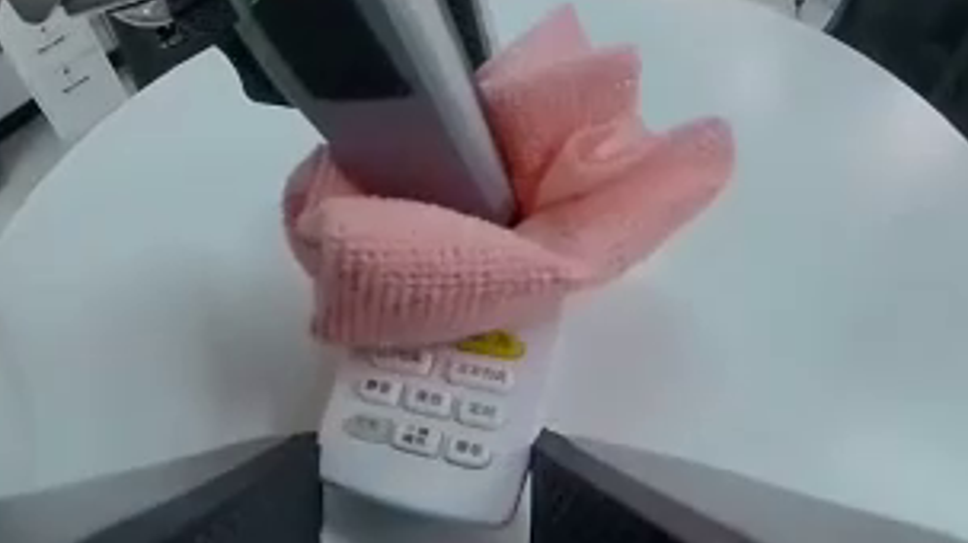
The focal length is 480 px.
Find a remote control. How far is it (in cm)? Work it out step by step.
Pixel: (432, 432)
Edges: (330, 398), (540, 425)
Apparent size = sqrt((540 - 330)^2 + (425 - 398)^2) = 212 px
Actual size: about 4.2 cm
Distance from the camera = focal length * actual size / apparent size = 480 * 4.2 / 212 = 9.5 cm
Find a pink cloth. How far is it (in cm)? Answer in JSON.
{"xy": [455, 285], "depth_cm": 11.2}
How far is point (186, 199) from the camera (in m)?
0.22
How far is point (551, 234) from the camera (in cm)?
11.4
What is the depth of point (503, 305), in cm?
10.4
